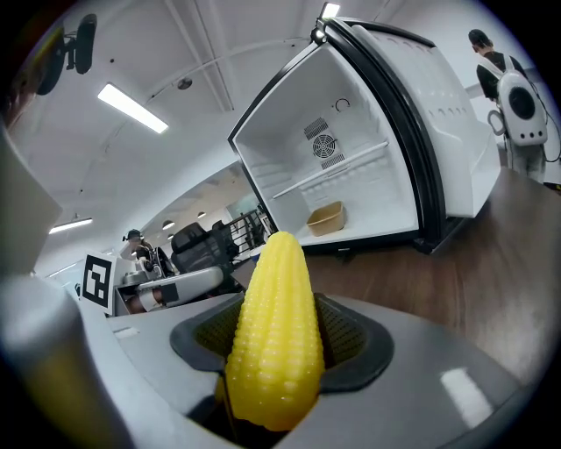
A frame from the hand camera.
Give the depth of pixel (219, 255) relative to the camera. Answer in inches. No need to be exact.

43 inches or so.

How far back from the lens is the small white fridge seen at (351, 167)? Answer in inches. No need to be exact.

Looks like 16 inches.

Identify the one closer to the camera: the yellow corn cob or pixel (340, 212).

Going with the yellow corn cob.

How far does pixel (250, 175) lie from the point of view of this shot? Answer in inches. No need to be exact.

Pixel (250, 175) sits about 17 inches away.

